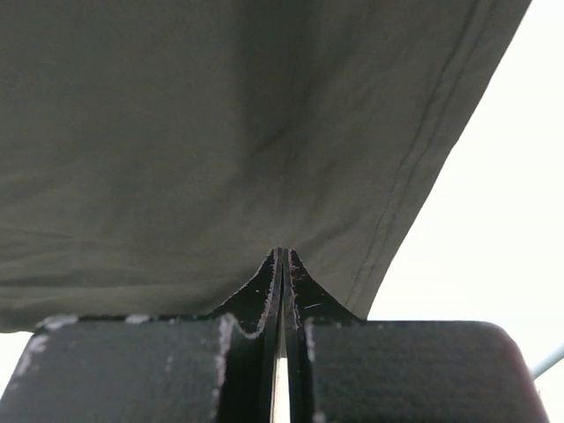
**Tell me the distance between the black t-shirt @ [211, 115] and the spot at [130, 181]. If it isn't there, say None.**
About 0.054 meters.

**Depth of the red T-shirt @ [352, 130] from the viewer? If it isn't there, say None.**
None

